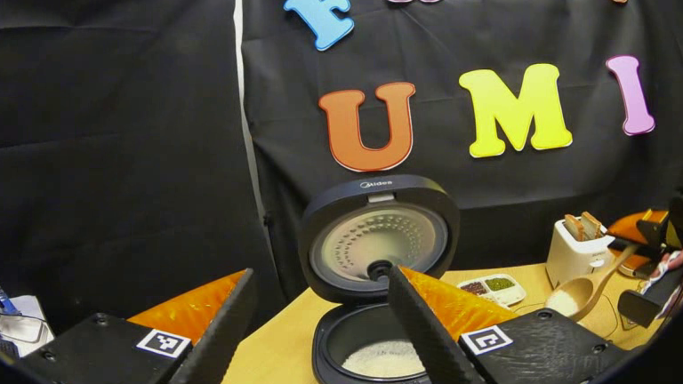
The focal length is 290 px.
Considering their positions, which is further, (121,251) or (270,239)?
(270,239)

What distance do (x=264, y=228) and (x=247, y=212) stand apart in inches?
4.85

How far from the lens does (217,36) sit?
841 millimetres

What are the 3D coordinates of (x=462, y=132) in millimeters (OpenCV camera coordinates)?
(366, -191, 779)

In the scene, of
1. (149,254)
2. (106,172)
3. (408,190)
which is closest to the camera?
(408,190)

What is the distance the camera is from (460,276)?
0.677m

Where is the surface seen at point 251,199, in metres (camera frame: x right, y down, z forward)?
(-0.336, 0.039, 1.030)

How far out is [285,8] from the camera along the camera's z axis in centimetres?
88.3

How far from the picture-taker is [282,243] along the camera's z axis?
111.7cm

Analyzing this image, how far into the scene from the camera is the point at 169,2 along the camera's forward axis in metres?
0.636

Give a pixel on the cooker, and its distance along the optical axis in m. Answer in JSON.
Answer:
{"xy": [374, 348], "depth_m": 0.426}

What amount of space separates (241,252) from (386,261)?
2.391ft

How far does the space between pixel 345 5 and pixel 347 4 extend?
0.011m

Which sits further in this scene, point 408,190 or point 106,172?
point 106,172

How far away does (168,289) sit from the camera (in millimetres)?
734

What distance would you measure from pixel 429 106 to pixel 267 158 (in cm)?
62.2

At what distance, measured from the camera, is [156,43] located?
647mm

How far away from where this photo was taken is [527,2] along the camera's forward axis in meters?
0.573
